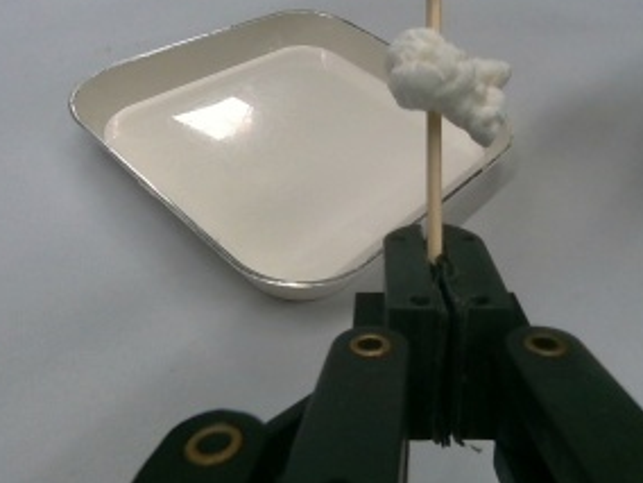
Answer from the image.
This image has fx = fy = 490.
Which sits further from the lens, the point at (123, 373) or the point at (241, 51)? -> the point at (241, 51)
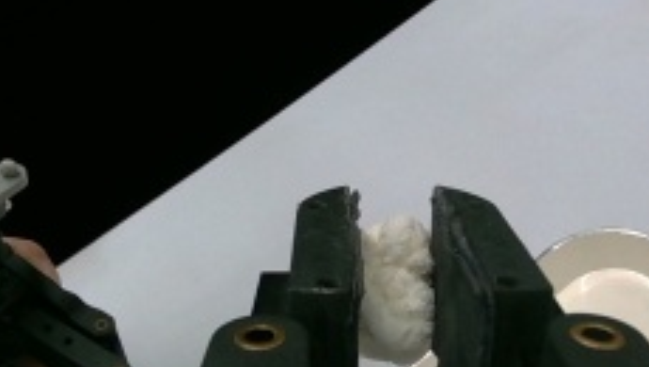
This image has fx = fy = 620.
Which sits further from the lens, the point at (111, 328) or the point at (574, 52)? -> the point at (574, 52)
